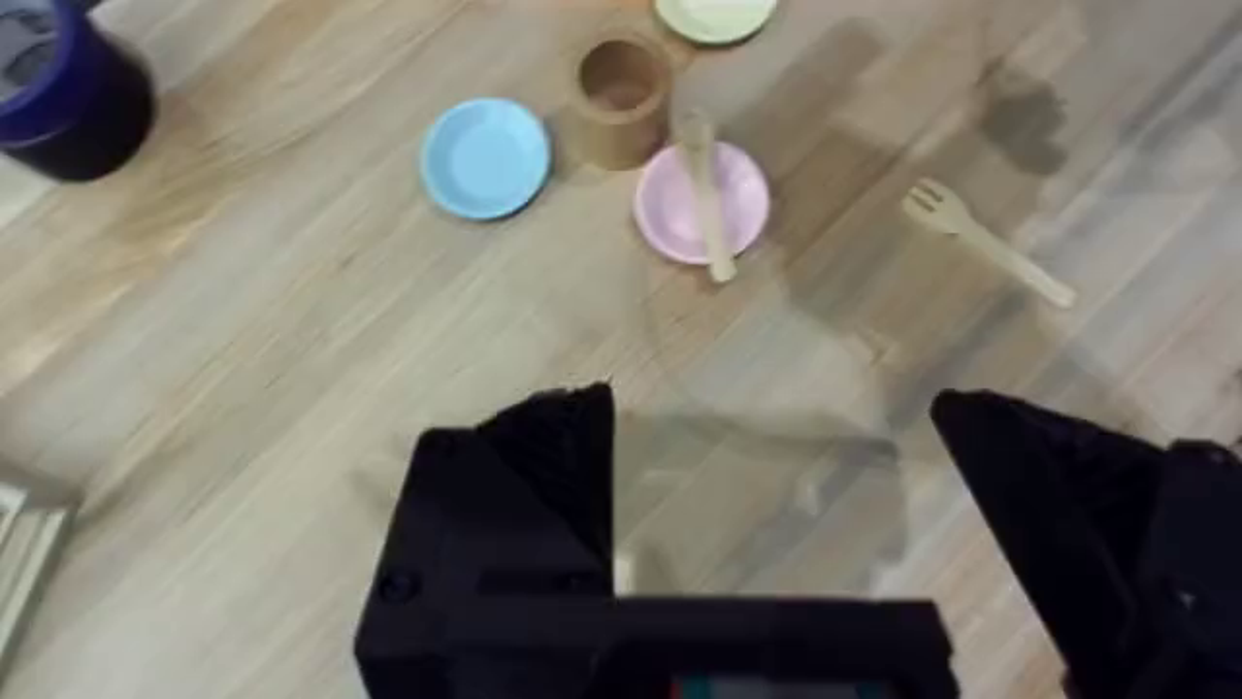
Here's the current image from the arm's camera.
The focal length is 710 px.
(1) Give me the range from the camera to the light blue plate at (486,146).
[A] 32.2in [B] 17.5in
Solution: [B]
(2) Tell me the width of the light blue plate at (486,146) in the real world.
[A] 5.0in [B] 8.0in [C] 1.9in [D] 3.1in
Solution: [D]
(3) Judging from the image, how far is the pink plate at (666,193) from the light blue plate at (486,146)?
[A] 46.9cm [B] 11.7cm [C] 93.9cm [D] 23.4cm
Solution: [B]
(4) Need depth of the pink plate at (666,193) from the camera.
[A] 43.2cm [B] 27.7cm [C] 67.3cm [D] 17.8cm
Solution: [A]
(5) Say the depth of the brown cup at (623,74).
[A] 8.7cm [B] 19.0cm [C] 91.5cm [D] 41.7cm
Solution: [D]
